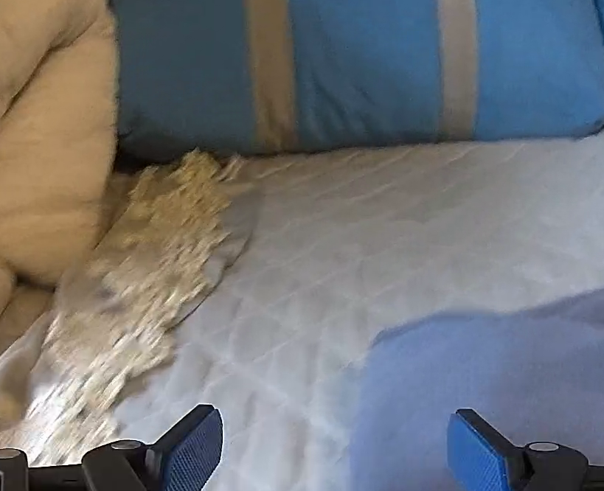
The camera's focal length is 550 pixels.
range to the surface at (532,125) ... 23 in
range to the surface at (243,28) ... 22 in
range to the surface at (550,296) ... 13 in
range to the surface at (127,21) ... 22 in
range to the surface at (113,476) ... 3 in
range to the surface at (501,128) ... 23 in
